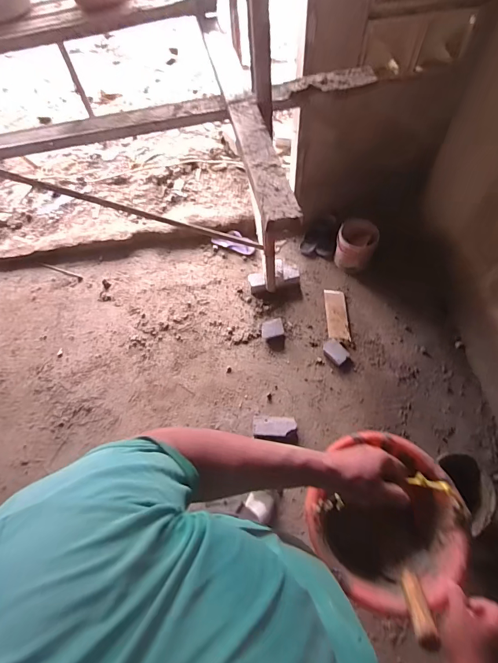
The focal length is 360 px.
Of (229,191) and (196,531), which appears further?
(229,191)

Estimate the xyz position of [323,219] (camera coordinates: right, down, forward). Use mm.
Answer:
(420, -632, 2014)

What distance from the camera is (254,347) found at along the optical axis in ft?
5.40

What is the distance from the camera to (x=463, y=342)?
1559 millimetres

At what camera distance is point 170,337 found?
170.6 centimetres

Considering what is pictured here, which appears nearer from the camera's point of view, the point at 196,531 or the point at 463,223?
the point at 196,531

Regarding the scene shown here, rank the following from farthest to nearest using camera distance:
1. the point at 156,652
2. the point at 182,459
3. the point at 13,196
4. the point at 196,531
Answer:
the point at 13,196 → the point at 182,459 → the point at 196,531 → the point at 156,652

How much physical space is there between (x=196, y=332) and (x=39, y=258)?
1.02 meters

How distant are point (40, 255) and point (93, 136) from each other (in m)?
1.21

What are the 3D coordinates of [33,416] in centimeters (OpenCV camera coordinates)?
(-96.1, 37.8, 158.9)

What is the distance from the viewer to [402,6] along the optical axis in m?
1.16

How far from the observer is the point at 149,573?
20.7 cm

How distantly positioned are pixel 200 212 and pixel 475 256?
1.34 metres

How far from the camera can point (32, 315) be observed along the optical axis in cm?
181.6

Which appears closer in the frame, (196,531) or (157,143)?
(196,531)

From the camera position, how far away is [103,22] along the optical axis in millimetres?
1224

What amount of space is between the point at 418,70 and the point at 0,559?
5.630 feet

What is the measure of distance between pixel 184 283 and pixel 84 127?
91.2cm

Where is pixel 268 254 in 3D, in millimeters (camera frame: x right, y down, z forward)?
(79, -312, 1452)

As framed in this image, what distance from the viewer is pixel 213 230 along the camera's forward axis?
191.0cm

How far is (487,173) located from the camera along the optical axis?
1.32 meters

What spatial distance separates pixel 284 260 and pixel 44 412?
52.92 inches

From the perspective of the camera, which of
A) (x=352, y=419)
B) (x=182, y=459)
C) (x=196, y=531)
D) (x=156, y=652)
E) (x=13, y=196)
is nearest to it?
(x=156, y=652)
